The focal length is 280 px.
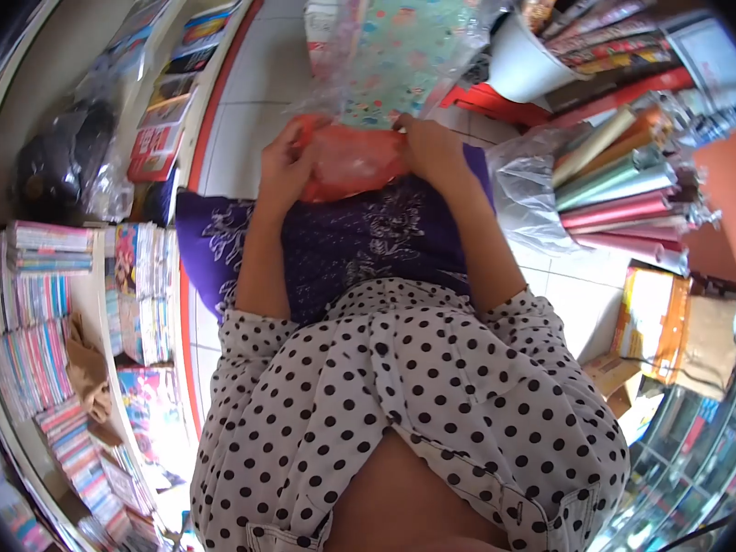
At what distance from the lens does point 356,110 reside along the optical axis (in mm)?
696

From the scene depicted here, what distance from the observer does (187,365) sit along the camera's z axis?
28.39 inches

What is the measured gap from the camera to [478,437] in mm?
166

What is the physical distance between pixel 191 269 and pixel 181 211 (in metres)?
0.085

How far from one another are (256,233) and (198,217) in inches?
3.81

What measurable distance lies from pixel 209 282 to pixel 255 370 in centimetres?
15.4

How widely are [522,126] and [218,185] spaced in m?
1.073

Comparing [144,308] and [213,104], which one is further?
[213,104]

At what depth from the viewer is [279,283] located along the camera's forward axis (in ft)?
1.198

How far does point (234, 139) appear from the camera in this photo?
70.3 cm

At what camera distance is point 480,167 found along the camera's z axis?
428 mm

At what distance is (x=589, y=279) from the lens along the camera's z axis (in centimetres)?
88.4

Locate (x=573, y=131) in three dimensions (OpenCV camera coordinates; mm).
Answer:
(475, -338, 463)

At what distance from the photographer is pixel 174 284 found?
24.64 inches

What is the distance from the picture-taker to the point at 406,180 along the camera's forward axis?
17.51 inches

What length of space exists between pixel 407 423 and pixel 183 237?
14.01 inches

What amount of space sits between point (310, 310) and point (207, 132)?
67.1cm

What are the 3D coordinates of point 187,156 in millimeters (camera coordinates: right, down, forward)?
(-468, -313, 582)

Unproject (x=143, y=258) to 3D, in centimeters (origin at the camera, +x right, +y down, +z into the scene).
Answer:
(-52.7, -4.5, 51.3)
